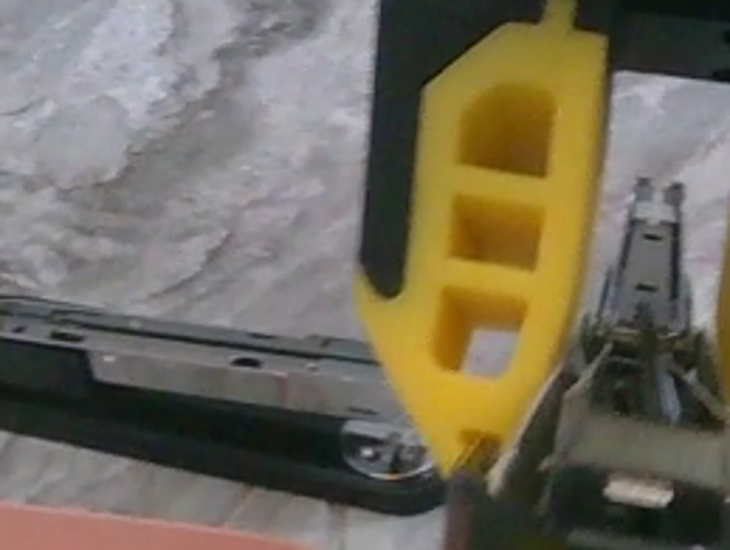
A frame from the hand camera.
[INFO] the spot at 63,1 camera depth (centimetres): 53.3
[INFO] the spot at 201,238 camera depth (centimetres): 38.9
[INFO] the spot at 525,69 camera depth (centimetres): 12.3
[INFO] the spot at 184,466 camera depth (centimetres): 31.1
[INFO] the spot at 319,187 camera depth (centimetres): 40.5
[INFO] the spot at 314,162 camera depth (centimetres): 41.8
